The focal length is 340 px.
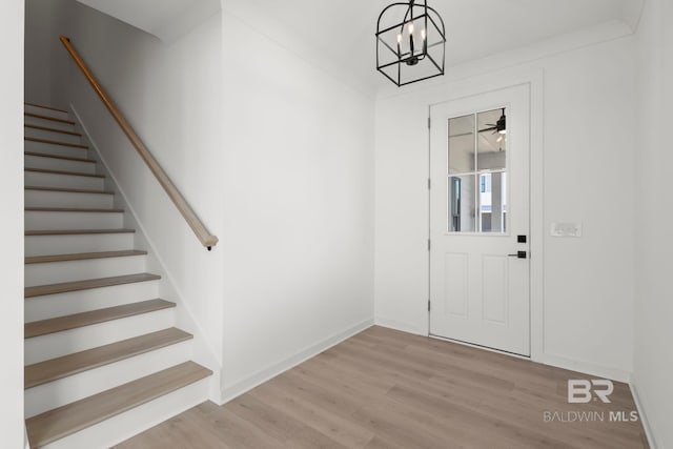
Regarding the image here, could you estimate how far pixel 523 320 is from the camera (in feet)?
9.79

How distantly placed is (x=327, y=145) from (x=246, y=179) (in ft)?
3.44

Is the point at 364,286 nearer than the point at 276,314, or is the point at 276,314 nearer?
the point at 276,314

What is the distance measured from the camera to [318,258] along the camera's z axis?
3.13 m

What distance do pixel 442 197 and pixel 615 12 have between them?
6.03 ft

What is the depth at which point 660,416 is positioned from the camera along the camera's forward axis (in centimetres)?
172

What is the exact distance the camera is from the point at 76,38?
12.9 ft

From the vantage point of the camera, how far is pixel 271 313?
8.68 feet

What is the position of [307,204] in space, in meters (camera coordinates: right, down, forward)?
(-0.25, -0.18, 3.00)

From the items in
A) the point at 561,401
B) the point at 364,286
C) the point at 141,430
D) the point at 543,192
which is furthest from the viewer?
the point at 364,286

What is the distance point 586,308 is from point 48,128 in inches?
212

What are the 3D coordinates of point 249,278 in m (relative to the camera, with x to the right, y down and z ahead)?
(-0.63, 0.39, 2.46)

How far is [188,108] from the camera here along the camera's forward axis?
8.21 feet

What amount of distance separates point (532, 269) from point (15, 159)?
136 inches

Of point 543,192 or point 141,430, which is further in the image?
point 543,192

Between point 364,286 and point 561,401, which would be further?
point 364,286

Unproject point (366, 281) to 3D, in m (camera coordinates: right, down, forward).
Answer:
(0.33, 0.63, 3.80)

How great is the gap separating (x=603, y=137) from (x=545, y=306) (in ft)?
4.63

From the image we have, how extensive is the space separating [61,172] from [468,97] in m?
3.92

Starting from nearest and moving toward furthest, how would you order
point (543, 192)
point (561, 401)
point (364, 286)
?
point (561, 401) → point (543, 192) → point (364, 286)

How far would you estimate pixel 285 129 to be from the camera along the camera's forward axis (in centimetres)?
275

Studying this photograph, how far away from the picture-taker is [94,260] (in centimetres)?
258

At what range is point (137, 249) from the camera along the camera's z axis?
9.95 feet
